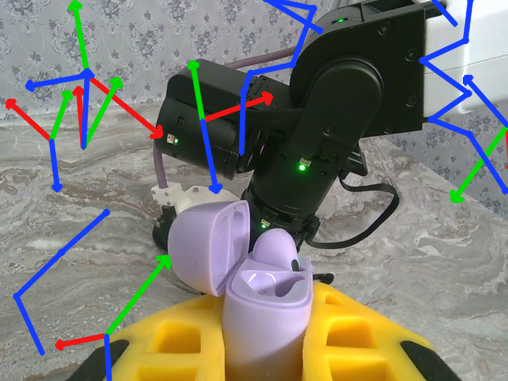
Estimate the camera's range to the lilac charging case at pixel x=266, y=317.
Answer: 6.4 cm
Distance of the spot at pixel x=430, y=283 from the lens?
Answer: 41.5 cm
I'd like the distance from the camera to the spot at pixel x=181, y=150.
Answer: 21.1 cm
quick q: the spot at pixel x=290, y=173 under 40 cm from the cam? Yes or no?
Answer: Yes
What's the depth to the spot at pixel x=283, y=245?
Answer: 8.9 cm
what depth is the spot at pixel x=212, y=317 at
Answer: 7.2 cm
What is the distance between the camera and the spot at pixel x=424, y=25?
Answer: 13.7 cm
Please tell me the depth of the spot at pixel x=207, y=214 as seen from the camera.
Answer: 7.2 cm
